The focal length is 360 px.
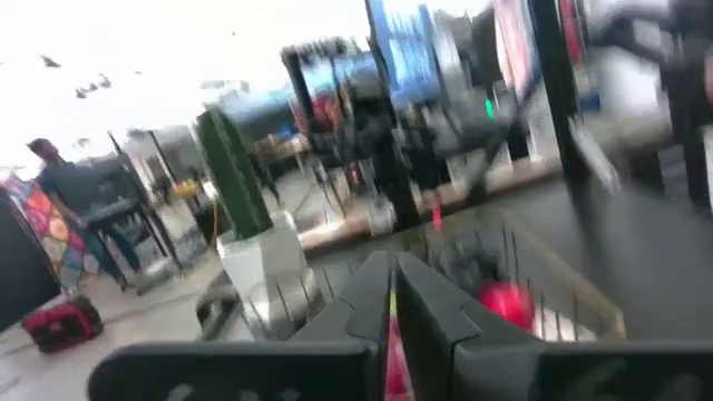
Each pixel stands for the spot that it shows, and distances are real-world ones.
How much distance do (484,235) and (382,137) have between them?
21.8 centimetres

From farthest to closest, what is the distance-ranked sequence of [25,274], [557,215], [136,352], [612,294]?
[25,274]
[557,215]
[612,294]
[136,352]

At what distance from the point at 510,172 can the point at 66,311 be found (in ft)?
12.661

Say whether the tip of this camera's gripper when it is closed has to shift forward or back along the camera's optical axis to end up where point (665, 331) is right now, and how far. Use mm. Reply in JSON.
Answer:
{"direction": "forward", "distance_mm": 188}

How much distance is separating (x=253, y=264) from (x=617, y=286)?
1.547 ft

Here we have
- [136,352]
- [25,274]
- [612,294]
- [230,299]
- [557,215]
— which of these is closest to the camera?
[136,352]

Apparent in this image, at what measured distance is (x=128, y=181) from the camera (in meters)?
3.608

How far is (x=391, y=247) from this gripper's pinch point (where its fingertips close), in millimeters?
524

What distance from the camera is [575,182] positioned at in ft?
1.962

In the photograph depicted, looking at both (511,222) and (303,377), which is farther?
(511,222)

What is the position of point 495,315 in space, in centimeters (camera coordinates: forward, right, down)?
(6.7, 2.5, 2.1)

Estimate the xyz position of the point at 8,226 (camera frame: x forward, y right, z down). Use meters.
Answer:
(4.109, -4.038, 0.259)

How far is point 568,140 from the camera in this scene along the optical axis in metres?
0.717

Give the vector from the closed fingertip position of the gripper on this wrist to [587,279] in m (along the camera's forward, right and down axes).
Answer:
(0.276, 0.236, 0.062)

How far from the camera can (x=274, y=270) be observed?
576 millimetres

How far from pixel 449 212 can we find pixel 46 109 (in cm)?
365.7

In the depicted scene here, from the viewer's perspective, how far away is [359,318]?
0.065 m

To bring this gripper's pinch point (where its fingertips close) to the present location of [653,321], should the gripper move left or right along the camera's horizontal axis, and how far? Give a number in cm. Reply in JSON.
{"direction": "right", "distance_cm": 24.5}

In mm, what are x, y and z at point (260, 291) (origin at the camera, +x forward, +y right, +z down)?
(575, -159, 139)

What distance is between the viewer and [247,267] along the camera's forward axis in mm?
569

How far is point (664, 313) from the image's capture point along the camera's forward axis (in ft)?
1.026

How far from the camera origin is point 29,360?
3.110 metres

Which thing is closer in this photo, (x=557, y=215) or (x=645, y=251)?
(x=645, y=251)

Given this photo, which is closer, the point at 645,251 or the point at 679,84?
the point at 645,251

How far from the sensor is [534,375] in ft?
0.119

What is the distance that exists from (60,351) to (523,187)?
3.916 metres

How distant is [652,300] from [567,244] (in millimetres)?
129
